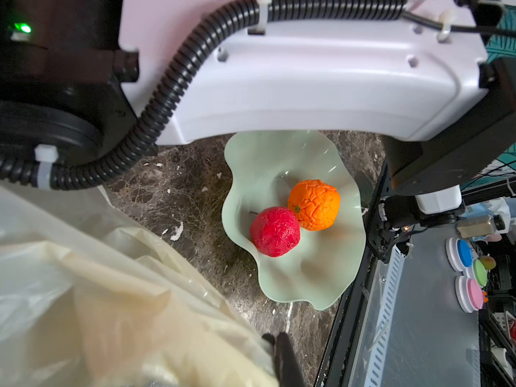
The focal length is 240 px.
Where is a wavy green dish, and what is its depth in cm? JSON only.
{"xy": [271, 159], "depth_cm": 33.3}
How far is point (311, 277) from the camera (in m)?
0.310
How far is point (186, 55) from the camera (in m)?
0.082
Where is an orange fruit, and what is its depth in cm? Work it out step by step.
Location: (314, 198)
Edge pixels: (290, 193), (336, 216)
Span in the image = sqrt((336 - 290)**2 + (216 - 193)**2) = 51 px
Physical span ~ 6.7 cm
Depth = focal length * physical span / span in the image = 240 * 6.7 / 51 = 31.5 cm
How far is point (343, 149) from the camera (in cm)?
49.0
